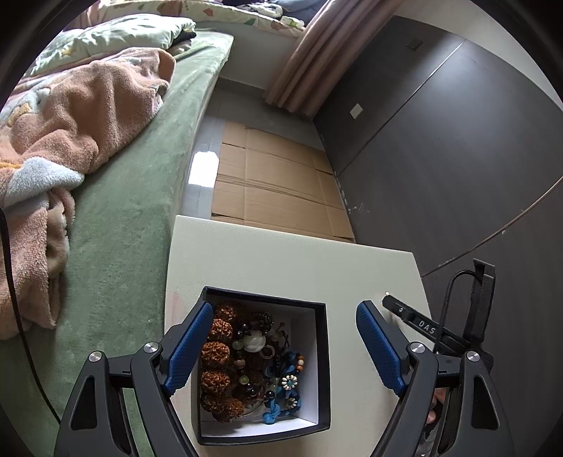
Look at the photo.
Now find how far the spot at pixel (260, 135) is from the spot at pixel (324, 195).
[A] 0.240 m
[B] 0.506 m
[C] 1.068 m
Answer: [B]
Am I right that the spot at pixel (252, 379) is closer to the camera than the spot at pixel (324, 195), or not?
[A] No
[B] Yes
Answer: [B]
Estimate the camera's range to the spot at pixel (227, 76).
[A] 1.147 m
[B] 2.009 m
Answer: [A]
